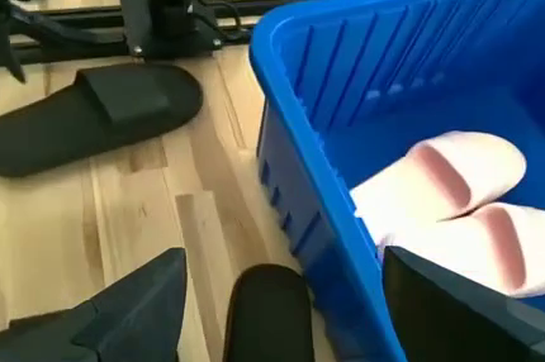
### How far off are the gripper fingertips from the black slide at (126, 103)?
40.6 centimeters

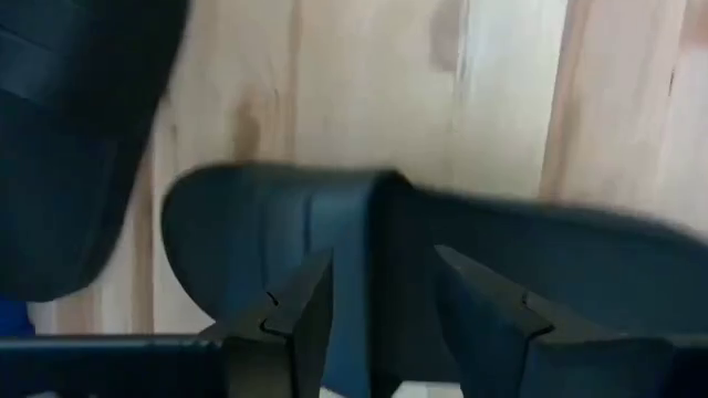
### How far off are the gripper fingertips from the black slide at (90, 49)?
17.2 centimeters

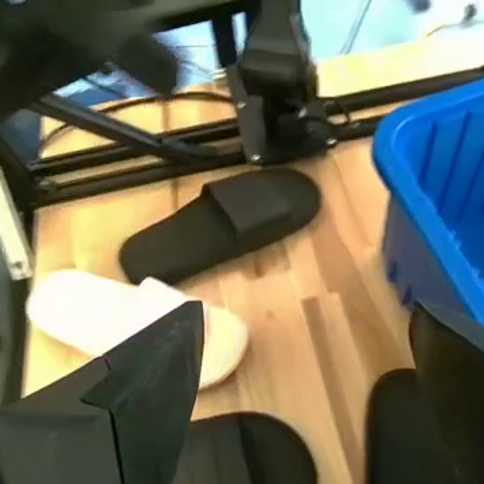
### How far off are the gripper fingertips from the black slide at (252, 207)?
41.0 centimeters

